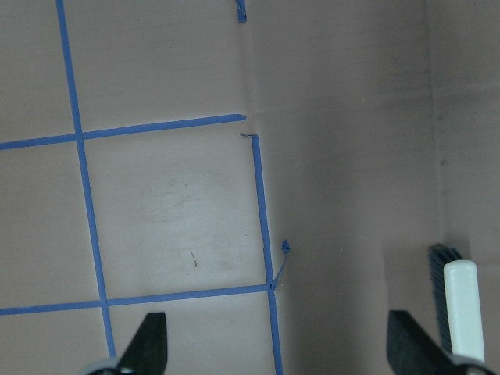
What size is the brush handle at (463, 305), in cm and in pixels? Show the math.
Physical size ≈ 12.3 cm
Endpoints: (459, 260), (468, 356)
Size in pixels = √((468 − 459)² + (356 − 260)²) = 96 px
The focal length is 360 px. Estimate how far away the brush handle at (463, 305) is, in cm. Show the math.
Depth = focal length × physical size / size in pixels = 360 × 12.3 / 96 = 46.1 cm
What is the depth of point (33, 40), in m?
0.493
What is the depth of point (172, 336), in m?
0.523
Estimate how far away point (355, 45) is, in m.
0.475
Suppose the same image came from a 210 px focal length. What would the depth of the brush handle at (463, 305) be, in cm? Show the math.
Depth = focal length × physical size / size in pixels = 210 × 12.3 / 96 = 26.9 cm
